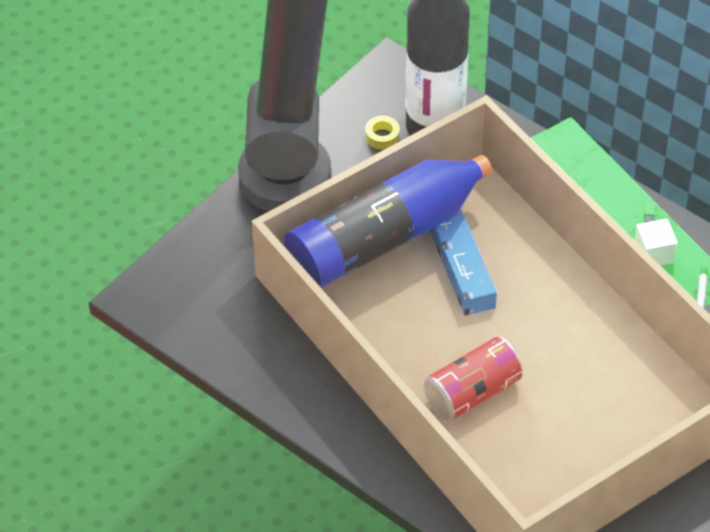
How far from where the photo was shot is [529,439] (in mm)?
2865

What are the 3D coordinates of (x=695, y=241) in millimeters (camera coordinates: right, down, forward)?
(481, -35, 3076)

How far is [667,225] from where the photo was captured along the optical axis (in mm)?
3037

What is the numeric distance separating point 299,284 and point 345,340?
0.11 m

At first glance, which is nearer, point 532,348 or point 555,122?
point 532,348

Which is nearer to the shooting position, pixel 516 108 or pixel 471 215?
pixel 471 215

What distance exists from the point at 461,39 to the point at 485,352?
462mm

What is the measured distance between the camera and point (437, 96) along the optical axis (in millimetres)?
3110

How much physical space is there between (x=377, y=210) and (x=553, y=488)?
448 millimetres

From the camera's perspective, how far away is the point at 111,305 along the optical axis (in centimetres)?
301.4

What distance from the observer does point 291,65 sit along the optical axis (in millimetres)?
2912

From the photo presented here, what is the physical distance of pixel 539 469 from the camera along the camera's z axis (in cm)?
283.6

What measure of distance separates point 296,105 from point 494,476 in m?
0.58

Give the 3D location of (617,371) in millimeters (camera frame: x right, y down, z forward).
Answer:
(354, 143, 2932)

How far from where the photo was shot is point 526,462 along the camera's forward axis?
2843 millimetres

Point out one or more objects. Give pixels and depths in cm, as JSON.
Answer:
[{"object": "bottle", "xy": [383, 217], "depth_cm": 294.8}]

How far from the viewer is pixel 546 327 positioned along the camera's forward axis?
117.32 inches

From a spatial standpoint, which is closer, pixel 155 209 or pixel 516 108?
pixel 516 108
